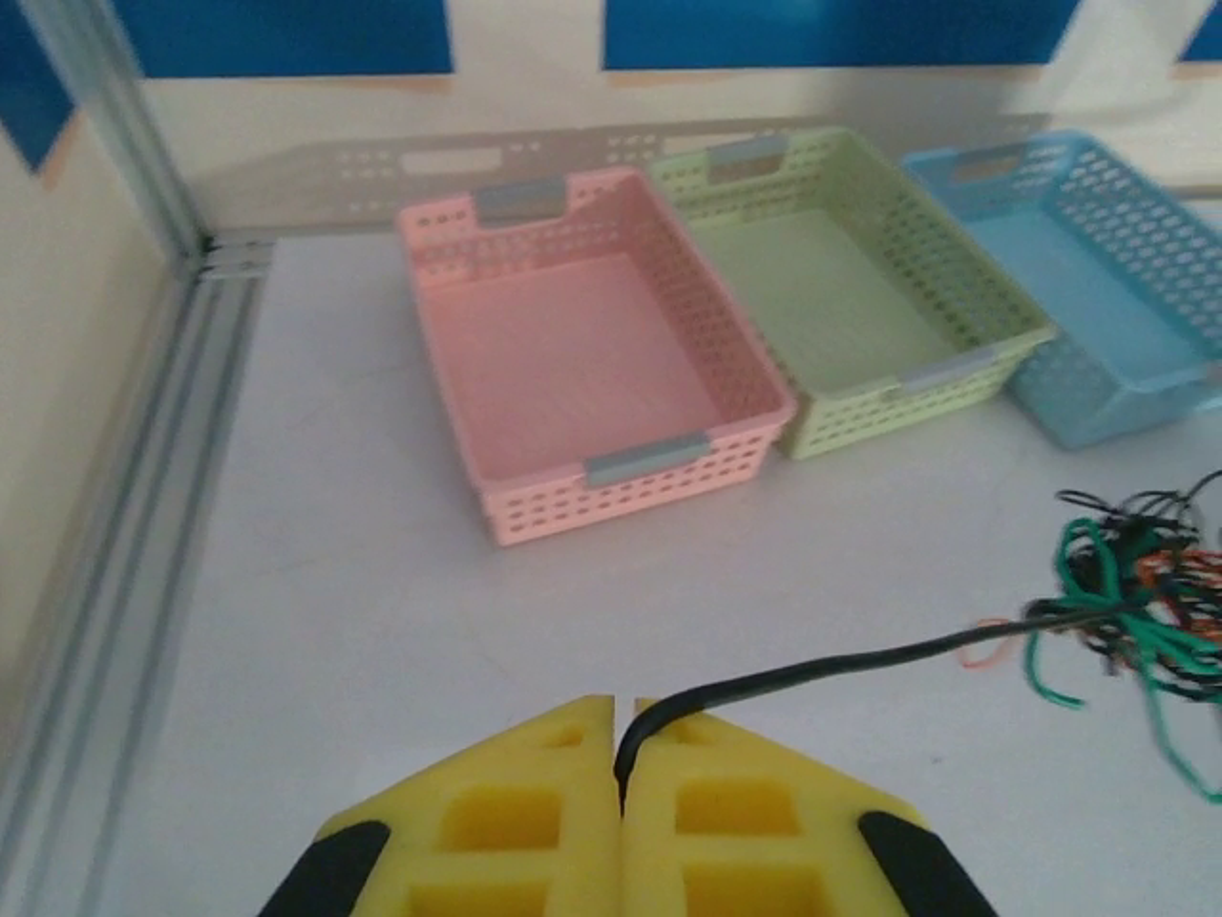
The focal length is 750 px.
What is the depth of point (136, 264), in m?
0.638
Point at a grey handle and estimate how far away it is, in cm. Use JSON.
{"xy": [669, 453], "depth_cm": 44.8}
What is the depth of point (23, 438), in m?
0.481
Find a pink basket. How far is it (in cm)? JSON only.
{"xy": [608, 381], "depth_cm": 58.8}
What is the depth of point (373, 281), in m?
0.656
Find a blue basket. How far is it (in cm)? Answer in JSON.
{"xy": [1114, 256], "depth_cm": 69.1}
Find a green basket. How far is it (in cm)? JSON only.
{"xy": [892, 325], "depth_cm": 63.9}
